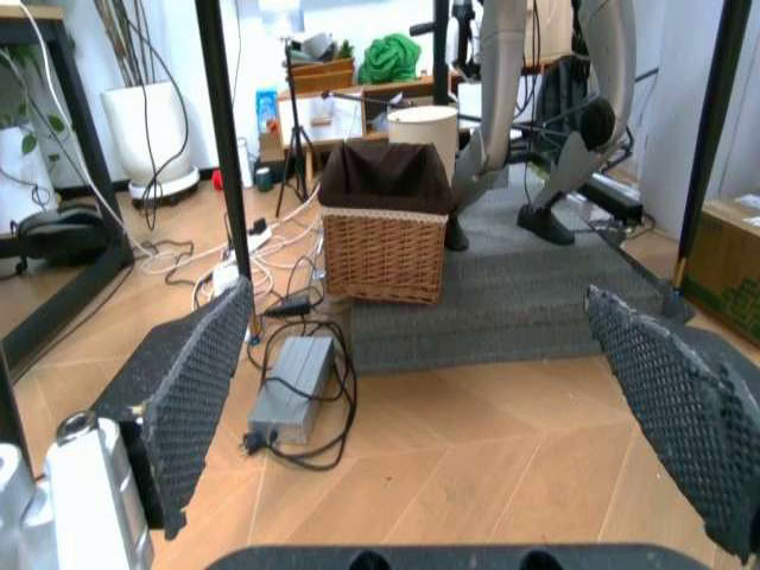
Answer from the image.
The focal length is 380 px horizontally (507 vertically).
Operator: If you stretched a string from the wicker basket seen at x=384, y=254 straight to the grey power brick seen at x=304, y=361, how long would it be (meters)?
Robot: 0.288
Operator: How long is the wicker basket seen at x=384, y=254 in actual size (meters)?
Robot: 0.291
